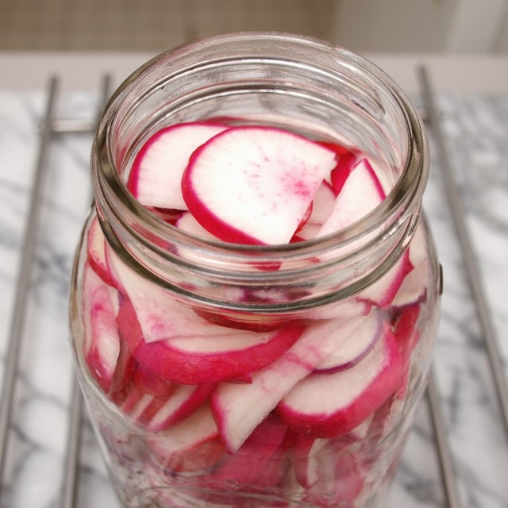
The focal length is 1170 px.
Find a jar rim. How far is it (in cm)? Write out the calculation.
Position in the image: (342, 236)
Edges: (94, 148), (425, 160)
Span in the image = √((425 − 94)² + (160 − 148)²) = 331 px
Physical span ≈ 7.9 cm
Depth = focal length × physical span ÷ span in the image = 1170 × 7.9 ÷ 331 = 27.9 cm
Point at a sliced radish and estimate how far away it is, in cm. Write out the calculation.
Position in the image: (205, 349)
Edges: (128, 344), (284, 351)
Span in the image = √((284 − 128)² + (351 − 344)²) = 156 px
Physical span ≈ 3.8 cm
Depth = focal length × physical span ÷ span in the image = 1170 × 3.8 ÷ 156 = 28.5 cm
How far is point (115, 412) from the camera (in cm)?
31.1
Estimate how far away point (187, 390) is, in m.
0.287
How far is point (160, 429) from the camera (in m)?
0.298
